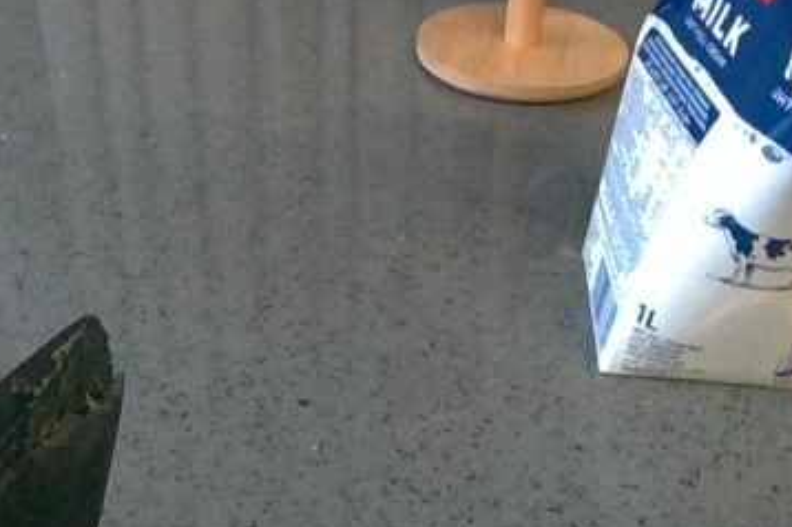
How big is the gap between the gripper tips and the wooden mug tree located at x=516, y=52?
roughly 0.433 m
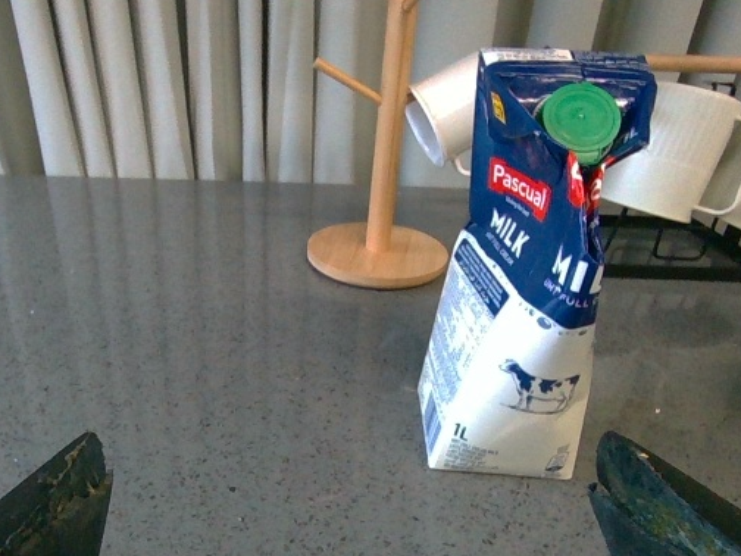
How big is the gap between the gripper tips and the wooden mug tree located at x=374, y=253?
roughly 0.434 m
